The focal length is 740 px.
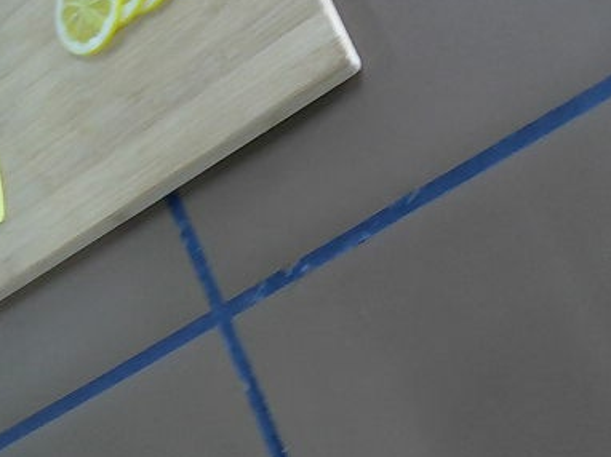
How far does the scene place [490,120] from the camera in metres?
0.39

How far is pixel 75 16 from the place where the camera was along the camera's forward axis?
0.49 meters

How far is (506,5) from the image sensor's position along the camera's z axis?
39.1 cm

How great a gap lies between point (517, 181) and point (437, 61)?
0.08 metres

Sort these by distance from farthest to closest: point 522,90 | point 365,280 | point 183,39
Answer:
point 183,39 > point 365,280 > point 522,90

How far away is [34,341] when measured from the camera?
503 millimetres

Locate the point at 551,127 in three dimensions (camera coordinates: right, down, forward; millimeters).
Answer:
(126, -52, 373)

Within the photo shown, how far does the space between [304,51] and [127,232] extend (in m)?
0.16

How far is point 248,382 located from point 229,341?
27 millimetres

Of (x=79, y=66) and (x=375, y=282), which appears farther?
(x=79, y=66)

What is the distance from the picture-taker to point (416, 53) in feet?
1.34

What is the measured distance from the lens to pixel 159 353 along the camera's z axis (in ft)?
1.51

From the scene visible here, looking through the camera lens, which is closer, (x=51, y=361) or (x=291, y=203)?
(x=291, y=203)

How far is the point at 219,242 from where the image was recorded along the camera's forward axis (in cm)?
45.0

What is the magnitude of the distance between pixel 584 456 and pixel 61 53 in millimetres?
398

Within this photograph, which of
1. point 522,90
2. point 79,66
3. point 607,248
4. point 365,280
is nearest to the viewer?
point 607,248

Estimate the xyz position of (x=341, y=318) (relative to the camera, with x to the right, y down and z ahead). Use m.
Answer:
(0.020, 0.050, 0.410)

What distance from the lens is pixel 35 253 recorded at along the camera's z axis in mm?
489

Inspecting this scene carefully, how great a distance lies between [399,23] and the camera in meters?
0.42

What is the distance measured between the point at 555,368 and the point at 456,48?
17.7 centimetres

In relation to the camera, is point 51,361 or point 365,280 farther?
point 51,361

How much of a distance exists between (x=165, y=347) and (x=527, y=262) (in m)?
0.22

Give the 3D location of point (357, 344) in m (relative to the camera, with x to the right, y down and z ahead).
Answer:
(0.029, 0.064, 0.405)
